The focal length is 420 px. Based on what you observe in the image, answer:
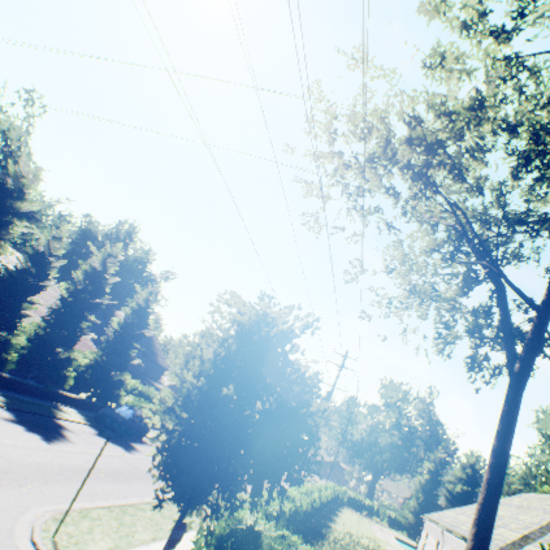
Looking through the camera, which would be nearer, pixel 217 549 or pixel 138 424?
pixel 217 549

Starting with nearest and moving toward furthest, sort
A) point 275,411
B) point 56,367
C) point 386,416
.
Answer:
1. point 275,411
2. point 56,367
3. point 386,416

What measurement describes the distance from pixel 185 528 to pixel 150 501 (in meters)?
7.62

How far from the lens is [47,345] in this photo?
1021 inches

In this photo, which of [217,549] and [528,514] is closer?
[217,549]

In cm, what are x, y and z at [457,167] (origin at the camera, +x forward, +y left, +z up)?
(1355, -597, 349)

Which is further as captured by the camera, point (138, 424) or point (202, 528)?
point (138, 424)

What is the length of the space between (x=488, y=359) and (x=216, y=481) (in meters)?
13.1

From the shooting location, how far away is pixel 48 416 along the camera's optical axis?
21299 millimetres

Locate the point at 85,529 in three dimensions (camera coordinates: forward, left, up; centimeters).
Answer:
(965, 440, -595)

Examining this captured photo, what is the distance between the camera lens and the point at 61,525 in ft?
30.5

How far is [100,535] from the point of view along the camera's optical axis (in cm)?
976

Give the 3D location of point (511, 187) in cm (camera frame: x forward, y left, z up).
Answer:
(1556, -894, 325)

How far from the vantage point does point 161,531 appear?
12.0 m

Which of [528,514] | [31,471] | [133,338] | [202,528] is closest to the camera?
[202,528]

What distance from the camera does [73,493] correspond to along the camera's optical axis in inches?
474

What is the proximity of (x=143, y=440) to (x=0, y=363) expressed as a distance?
1098cm

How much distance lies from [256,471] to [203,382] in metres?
2.00

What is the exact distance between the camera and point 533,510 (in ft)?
73.5

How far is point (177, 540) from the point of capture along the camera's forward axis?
25.6ft

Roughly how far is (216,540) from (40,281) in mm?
19316

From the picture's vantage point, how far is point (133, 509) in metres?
12.7

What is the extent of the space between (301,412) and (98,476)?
10876mm
